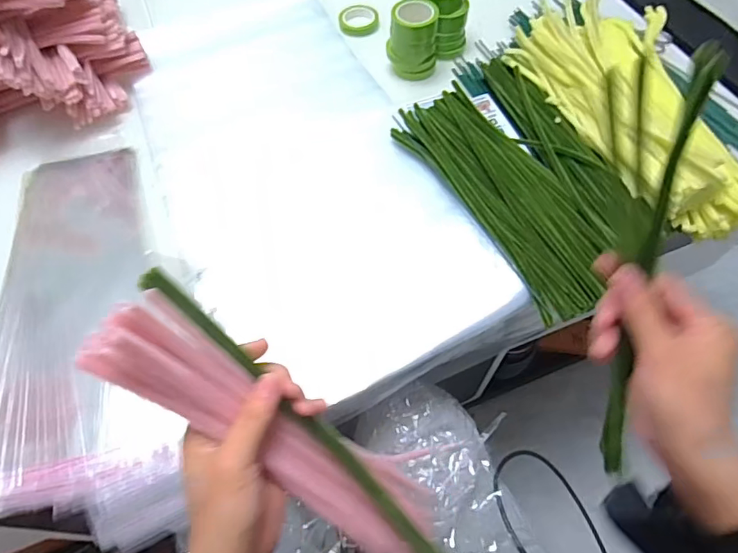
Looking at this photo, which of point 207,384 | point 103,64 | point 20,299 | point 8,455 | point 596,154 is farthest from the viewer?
point 103,64

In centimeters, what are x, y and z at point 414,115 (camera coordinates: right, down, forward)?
(5.4, -19.4, 60.3)

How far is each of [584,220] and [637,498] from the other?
0.278 meters

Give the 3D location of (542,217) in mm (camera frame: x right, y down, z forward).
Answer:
(186, -64, 546)

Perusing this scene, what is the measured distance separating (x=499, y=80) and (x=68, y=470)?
2.098ft

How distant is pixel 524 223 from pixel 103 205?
1.904ft

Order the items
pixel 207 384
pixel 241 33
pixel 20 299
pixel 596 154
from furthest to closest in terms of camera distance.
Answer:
pixel 241 33
pixel 596 154
pixel 20 299
pixel 207 384

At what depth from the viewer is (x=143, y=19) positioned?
0.800 metres

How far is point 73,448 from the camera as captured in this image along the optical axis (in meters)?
0.454

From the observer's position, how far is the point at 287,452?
0.321 metres

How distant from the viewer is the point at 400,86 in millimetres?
704

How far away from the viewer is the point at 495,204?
0.558 meters

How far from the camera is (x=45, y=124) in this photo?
0.713 meters

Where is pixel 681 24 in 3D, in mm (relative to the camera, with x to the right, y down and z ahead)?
(773, -626, 1254)

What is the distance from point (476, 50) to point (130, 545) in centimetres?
72.9

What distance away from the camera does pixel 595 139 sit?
581mm

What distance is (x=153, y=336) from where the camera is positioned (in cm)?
26.4

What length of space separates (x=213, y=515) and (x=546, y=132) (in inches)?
21.32

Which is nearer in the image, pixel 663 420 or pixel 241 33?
pixel 663 420

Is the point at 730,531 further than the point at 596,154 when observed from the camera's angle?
No

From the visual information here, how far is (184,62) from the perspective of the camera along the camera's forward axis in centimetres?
73.6

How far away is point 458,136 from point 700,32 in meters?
1.019

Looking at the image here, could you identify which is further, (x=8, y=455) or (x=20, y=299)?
(x=20, y=299)
